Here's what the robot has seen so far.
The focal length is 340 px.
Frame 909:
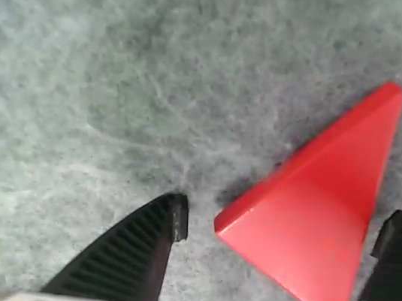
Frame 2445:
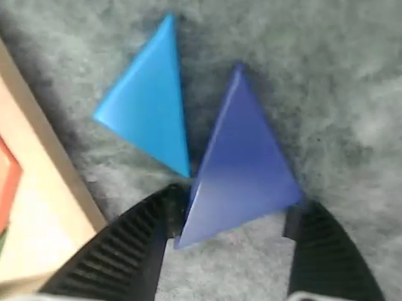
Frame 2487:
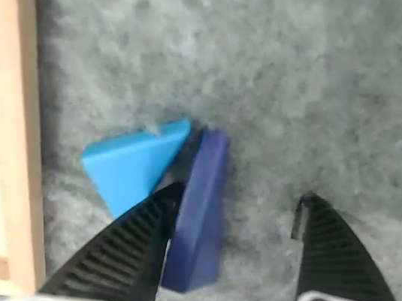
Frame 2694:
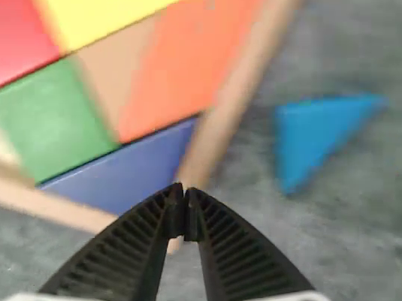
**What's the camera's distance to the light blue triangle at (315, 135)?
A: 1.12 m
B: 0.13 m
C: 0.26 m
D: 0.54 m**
B: 0.13 m

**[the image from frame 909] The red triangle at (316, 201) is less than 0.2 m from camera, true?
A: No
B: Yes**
B: Yes

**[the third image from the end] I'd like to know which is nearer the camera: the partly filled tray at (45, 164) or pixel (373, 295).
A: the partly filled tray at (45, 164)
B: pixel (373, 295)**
B: pixel (373, 295)

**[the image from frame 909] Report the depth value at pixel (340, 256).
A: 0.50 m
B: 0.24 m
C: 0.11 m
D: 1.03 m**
C: 0.11 m

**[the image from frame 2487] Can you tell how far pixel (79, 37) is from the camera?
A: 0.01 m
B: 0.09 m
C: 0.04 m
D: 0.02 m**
B: 0.09 m

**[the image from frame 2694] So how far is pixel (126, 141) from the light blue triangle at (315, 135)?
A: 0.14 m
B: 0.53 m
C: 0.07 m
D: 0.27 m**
C: 0.07 m

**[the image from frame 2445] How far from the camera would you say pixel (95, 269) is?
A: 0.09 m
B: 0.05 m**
A: 0.09 m

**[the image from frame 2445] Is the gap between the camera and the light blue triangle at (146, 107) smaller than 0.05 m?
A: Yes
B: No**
B: No

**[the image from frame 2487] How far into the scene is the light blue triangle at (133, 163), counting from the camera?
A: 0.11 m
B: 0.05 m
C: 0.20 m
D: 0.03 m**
A: 0.11 m

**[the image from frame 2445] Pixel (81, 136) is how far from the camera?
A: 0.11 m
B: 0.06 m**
A: 0.11 m

